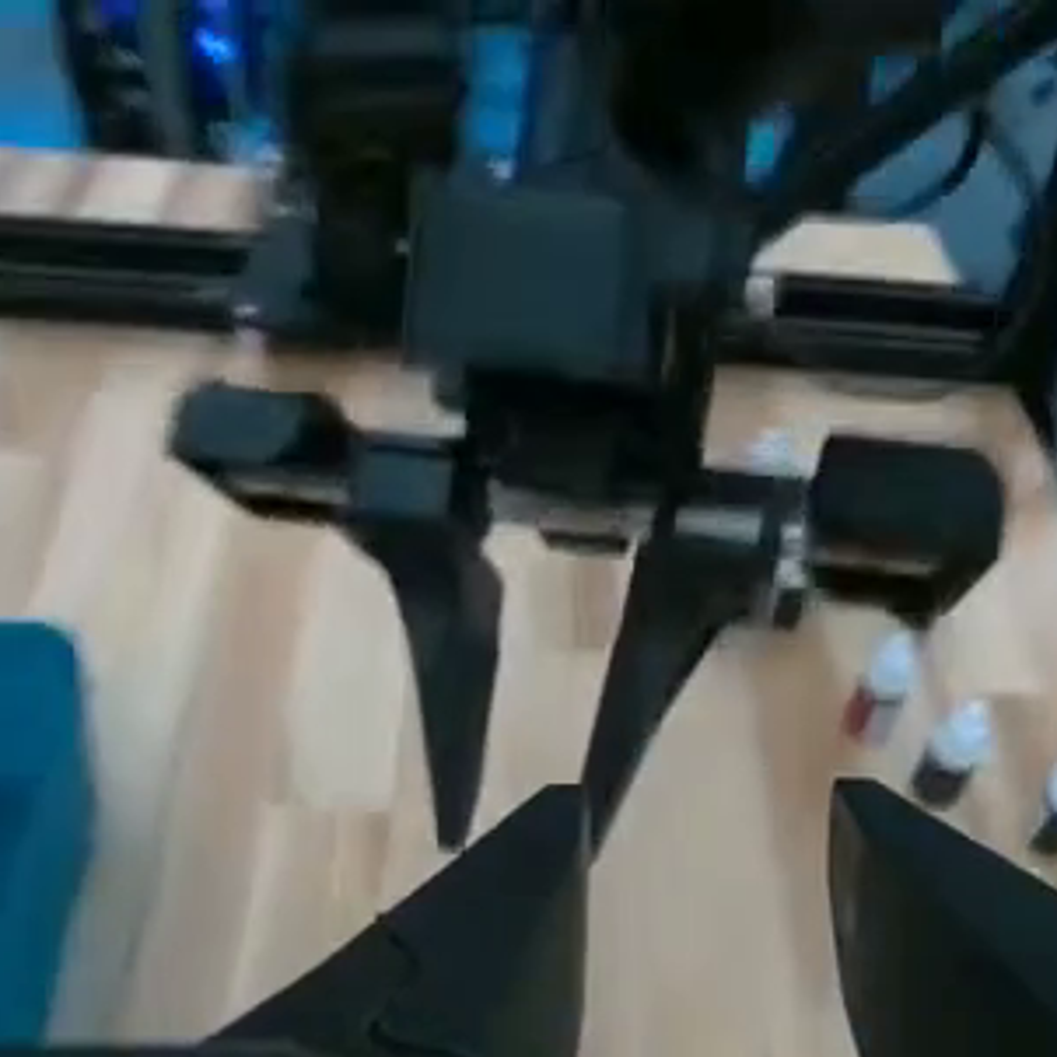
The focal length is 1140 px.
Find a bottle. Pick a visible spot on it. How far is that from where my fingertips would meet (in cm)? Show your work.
Where the fingertips would meet: pixel (718, 838), depth ≈ 11.0 cm
Bottle: pixel (890, 677), depth ≈ 43.2 cm
Forward = object depth - fingertip depth = 43.2 - 11.0 = 32.2 cm
Right of the fingertips ≈ 9.5 cm
Down from the fingertips ≈ -0.5 cm
Straight-line distance = √(forward² + right² + down²) = √(32.2² + 9.5² + (-0.5)²) = 33.6 cm
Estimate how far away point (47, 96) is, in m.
2.378
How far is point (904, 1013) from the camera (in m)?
0.084
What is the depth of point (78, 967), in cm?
35.1
